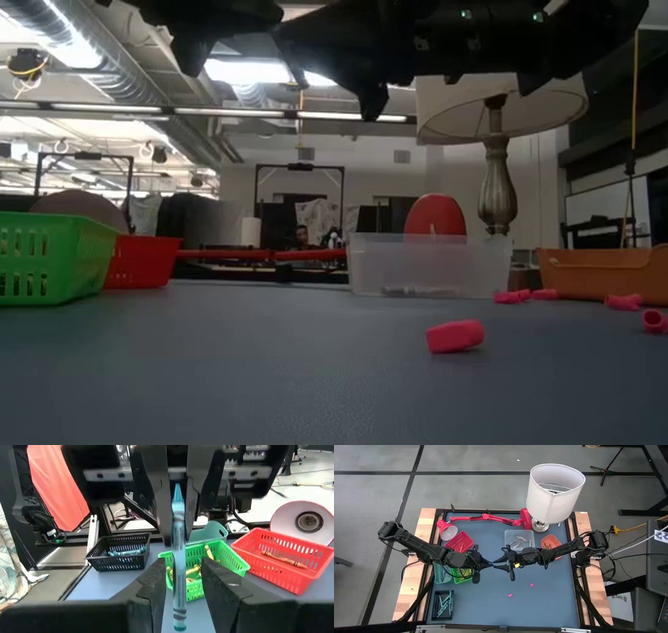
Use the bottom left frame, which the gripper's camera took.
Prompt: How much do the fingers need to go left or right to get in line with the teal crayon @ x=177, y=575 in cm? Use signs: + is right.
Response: -0.3

